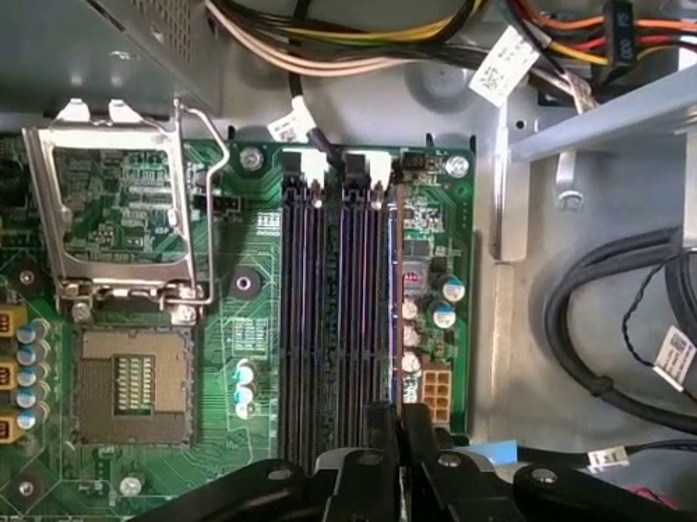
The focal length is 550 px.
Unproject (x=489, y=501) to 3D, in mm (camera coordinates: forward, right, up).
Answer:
(96, 25, -42)

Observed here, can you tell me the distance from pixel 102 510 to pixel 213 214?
0.377ft

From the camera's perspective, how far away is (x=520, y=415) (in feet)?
0.708

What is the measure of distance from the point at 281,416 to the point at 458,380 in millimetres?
64

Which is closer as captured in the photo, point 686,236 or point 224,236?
point 686,236

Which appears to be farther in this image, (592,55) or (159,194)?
(159,194)

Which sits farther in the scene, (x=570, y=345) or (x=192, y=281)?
(x=570, y=345)

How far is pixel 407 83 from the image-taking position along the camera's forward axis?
20.2cm

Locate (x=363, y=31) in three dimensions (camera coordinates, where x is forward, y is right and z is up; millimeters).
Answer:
(192, 5, 81)

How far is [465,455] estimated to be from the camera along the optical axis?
0.120 m

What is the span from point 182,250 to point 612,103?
14.0cm

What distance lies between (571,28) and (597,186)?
65mm

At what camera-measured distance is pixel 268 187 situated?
19.3 cm

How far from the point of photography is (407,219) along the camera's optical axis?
7.56 inches

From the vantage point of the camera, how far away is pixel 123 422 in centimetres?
19.5

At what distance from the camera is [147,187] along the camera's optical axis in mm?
192

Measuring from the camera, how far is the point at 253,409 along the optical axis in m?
0.198

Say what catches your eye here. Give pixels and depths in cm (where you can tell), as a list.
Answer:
- CPU socket (133, 384): 19.6 cm
- ram (394, 300)
